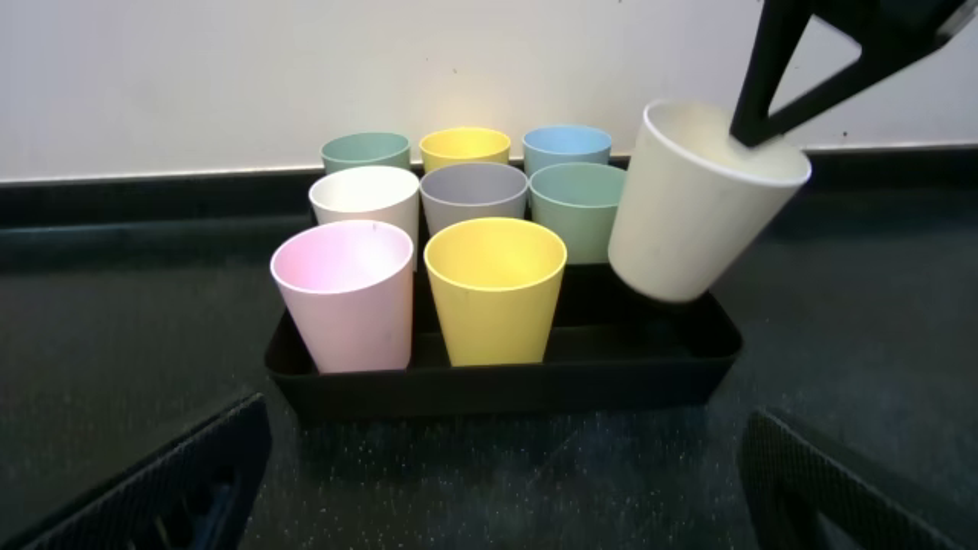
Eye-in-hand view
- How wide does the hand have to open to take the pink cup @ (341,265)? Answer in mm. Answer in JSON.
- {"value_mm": 65}
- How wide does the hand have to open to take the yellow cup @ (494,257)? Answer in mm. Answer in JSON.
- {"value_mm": 64}
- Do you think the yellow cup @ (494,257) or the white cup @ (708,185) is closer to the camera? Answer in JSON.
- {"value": "white cup"}
